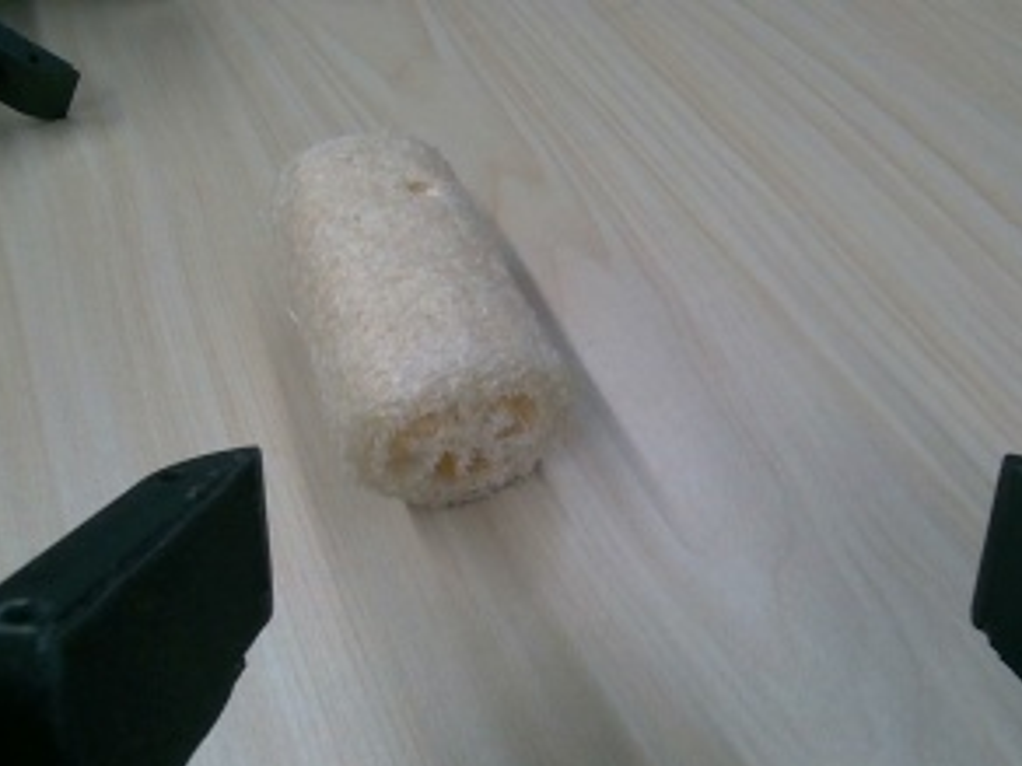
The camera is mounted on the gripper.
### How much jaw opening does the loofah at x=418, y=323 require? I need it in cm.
Something like 4.5cm.

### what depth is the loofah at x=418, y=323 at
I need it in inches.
Maybe 5.7in.

